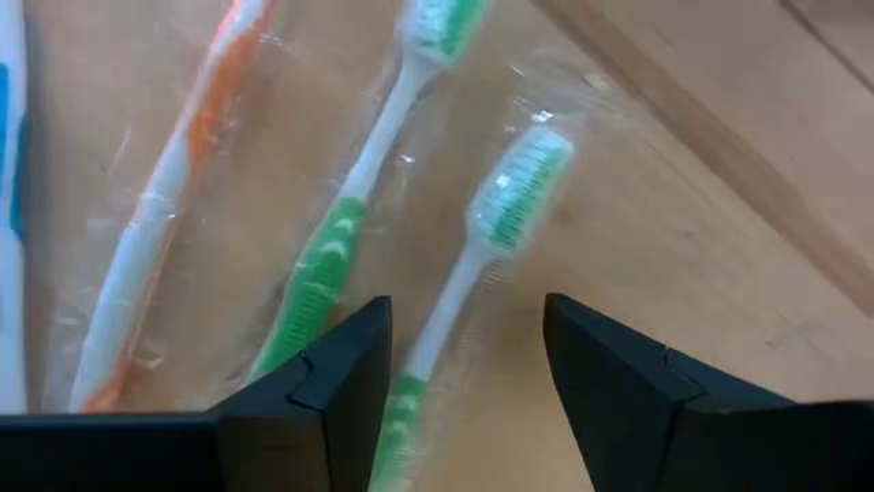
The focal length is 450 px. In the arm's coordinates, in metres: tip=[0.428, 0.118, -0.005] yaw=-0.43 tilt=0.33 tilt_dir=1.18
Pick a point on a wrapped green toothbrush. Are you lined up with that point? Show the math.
Wrapped green toothbrush: pixel (512, 205)
Spot straight below the gripper: (477, 316)
Error right in the picture ≈ 0.008 m
Error up in the picture ≈ 0.028 m
Picture right, in the arm's axes = (cos(yaw), sin(yaw)) = (cos(-0.43), sin(-0.43)) = (0.909, -0.417)
Picture up, in the arm's axes = (-sin(yaw), cos(yaw)) = (0.417, 0.909)
Move = error right × picture right + error up × picture up = 0.008 × (0.909, -0.417) + 0.028 × (0.417, 0.909) = (0.019, 0.022) m
New position = tip + move = (0.428, 0.118) + (0.019, 0.022) = (0.447, 0.140) m
Length of the move = √(0.019² + 0.022²) = 0.029 m
Lined up (within 0.02 m)? 0.029 ≥ 0.02, so no
